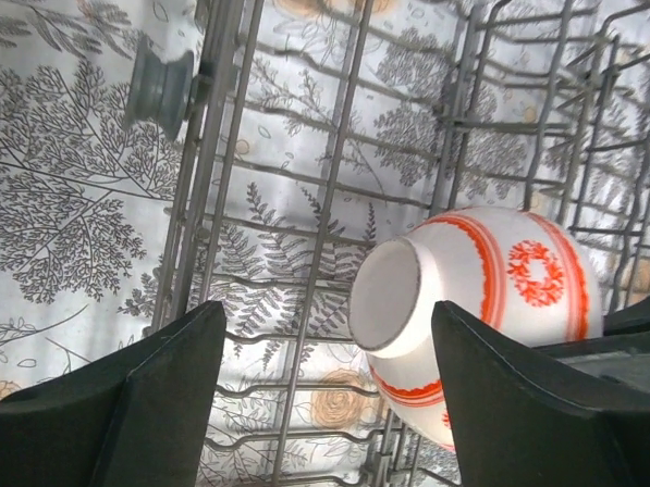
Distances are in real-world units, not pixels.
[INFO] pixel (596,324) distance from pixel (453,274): 2 inches.
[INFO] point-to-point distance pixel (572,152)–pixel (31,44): 13 inches.
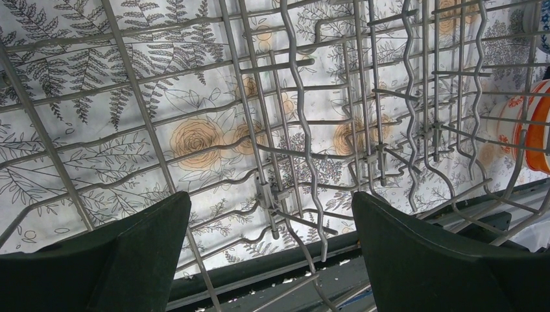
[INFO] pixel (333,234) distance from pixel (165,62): 9 inches.
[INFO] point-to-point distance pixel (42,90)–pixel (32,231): 4 inches.
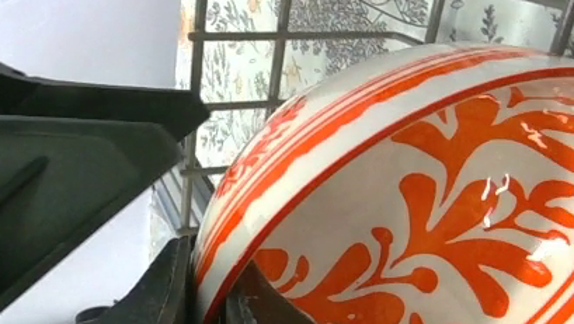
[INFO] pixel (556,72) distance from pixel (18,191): 5 inches.
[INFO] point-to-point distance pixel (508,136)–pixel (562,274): 2 inches.
